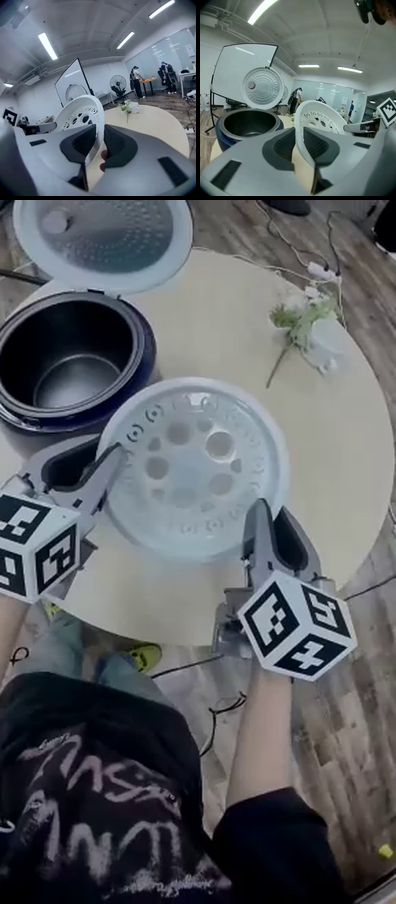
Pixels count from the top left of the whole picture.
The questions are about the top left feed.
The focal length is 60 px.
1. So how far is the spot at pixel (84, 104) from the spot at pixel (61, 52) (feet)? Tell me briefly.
~12.3 ft
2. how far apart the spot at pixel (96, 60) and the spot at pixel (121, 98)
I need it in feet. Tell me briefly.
About 9.1 ft.
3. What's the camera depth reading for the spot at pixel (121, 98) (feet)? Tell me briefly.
About 11.6 ft from the camera.
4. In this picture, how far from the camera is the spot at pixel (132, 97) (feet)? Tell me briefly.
Approximately 9.8 ft.
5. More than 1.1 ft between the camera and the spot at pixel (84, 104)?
no
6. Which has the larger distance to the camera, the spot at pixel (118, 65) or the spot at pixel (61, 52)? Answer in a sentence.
I'd go with the spot at pixel (118, 65).
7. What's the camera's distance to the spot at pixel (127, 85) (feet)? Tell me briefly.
Estimated at 12.8 ft.
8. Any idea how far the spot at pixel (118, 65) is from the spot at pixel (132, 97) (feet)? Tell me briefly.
8.3 ft
